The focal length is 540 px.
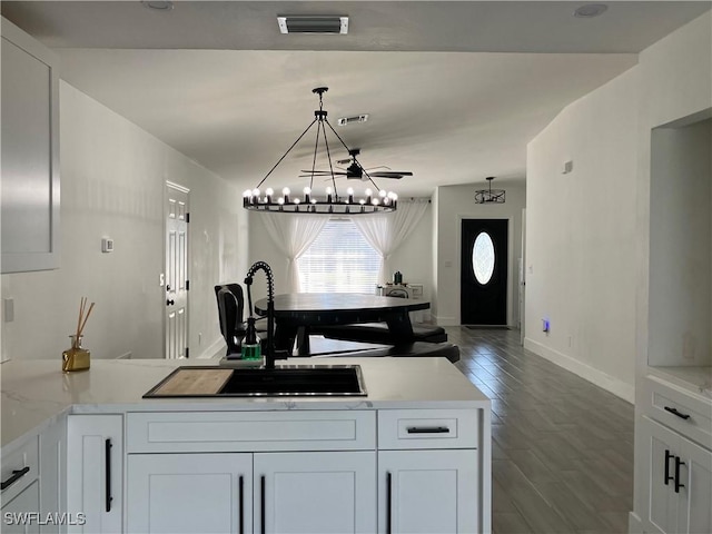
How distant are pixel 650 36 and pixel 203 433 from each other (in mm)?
2319

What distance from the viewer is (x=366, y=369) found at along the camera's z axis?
7.22ft

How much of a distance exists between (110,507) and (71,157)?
100 inches

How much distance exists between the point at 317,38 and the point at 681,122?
156cm

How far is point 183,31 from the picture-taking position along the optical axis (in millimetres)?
2188

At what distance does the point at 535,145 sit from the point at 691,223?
4.73 meters

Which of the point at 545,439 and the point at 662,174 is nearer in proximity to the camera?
the point at 662,174

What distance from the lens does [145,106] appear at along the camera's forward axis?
4.14m

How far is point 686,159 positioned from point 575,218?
3.45 metres

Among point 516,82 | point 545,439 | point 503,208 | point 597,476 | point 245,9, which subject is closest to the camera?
point 245,9

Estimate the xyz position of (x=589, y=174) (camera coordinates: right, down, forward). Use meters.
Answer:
(2.34, -0.93, 5.37)

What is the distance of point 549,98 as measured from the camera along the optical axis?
16.7ft

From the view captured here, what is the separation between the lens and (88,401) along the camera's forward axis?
5.76 feet

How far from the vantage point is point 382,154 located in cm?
687

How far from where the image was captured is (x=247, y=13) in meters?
2.02

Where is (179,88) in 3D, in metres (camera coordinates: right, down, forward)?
(-1.25, -1.26, 3.79)

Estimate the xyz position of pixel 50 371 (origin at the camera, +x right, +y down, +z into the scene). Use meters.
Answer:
(-1.25, 0.43, 2.19)

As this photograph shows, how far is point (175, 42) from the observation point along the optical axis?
2307 millimetres

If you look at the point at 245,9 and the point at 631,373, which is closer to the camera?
the point at 245,9

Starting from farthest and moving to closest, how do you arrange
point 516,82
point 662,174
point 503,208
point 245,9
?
point 503,208, point 516,82, point 662,174, point 245,9

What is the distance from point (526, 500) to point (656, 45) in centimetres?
226

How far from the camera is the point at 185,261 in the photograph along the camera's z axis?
617 cm

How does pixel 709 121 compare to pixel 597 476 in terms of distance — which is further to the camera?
pixel 597 476
